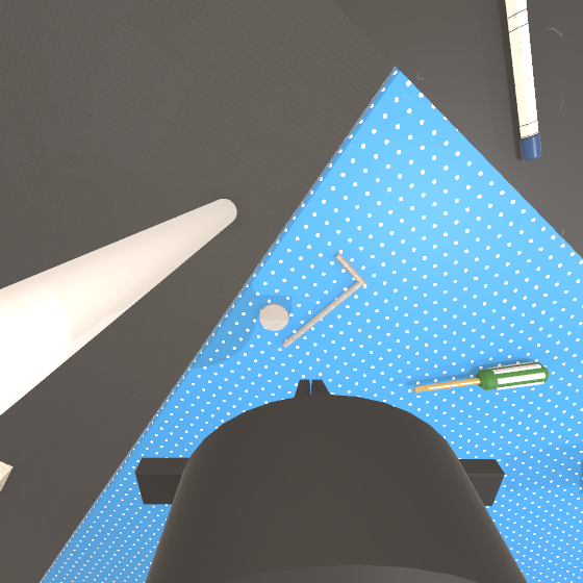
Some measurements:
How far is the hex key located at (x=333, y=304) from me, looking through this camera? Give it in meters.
0.225 meters

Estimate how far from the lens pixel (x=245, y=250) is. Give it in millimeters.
1181 millimeters

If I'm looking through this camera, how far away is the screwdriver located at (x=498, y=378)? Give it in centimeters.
23.4 centimeters

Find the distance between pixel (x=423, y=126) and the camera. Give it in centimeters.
18.5 centimeters

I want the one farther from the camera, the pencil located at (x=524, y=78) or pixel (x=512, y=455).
pixel (x=512, y=455)

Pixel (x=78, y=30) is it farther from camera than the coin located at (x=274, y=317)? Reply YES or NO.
YES

